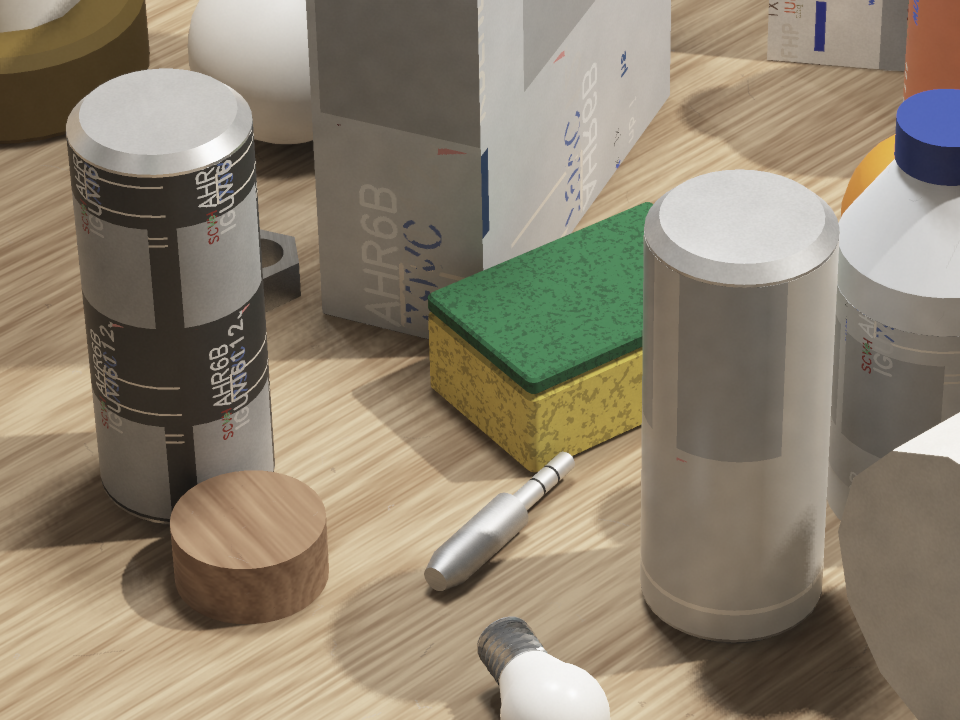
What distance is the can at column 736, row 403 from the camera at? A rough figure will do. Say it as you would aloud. one hundred one centimetres
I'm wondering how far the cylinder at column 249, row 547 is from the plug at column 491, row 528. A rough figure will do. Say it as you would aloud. seven centimetres
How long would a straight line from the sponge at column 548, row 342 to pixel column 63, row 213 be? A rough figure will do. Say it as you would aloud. twenty-one centimetres
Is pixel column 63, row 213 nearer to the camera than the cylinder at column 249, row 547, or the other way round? the cylinder at column 249, row 547
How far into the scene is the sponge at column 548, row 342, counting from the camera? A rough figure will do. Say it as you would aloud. one hundred twelve centimetres
